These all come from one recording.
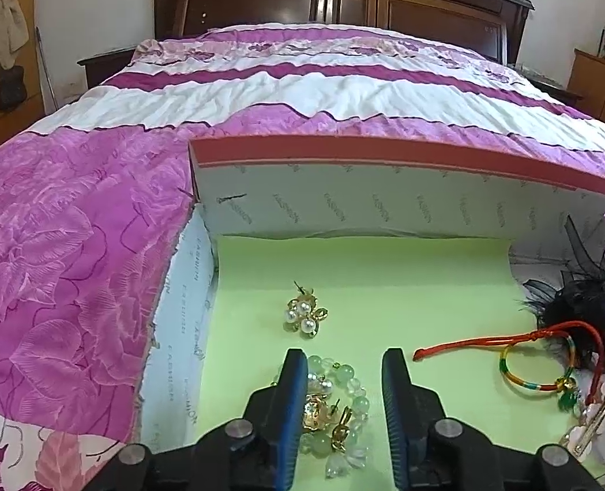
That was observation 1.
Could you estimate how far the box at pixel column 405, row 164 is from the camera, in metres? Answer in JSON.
{"result_m": 0.173}
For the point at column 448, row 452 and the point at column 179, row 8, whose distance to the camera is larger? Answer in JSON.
{"result": "point at column 179, row 8"}
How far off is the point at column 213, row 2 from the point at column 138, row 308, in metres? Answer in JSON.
{"result_m": 1.798}
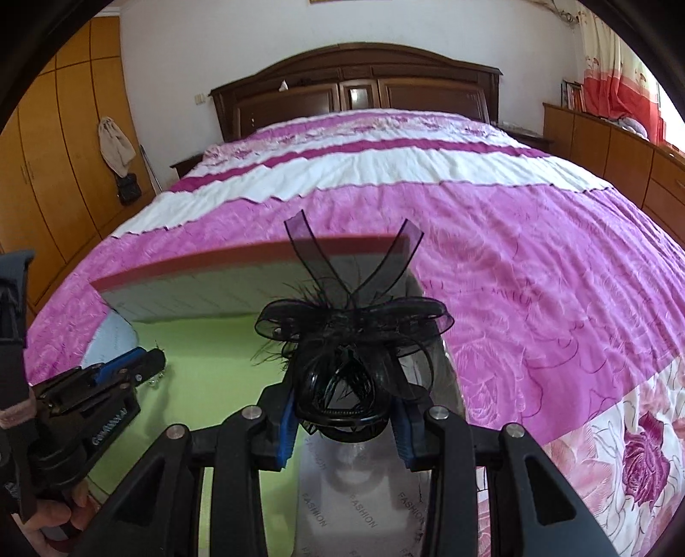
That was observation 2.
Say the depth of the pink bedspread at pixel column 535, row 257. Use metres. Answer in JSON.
{"result_m": 0.220}
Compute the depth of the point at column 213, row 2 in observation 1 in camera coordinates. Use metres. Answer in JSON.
{"result_m": 1.424}
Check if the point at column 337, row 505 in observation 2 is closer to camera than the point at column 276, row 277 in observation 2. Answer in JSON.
{"result": true}
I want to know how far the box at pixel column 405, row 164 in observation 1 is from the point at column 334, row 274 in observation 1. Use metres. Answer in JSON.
{"result_m": 0.075}
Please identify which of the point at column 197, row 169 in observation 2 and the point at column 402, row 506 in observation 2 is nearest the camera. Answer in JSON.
{"result": "point at column 402, row 506 in observation 2"}
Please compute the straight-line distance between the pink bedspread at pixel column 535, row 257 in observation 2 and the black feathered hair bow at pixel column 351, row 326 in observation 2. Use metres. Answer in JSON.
{"result_m": 0.235}
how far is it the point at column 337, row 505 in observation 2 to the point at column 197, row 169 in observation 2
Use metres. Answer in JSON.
{"result_m": 1.197}
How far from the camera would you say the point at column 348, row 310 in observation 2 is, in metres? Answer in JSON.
{"result_m": 0.109}
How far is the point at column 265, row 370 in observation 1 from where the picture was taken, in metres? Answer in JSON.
{"result_m": 0.161}
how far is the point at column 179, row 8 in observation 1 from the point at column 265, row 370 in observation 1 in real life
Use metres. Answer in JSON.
{"result_m": 1.892}
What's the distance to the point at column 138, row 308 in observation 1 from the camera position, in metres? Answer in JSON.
{"result_m": 0.183}
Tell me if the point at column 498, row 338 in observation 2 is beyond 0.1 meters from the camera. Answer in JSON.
{"result": true}
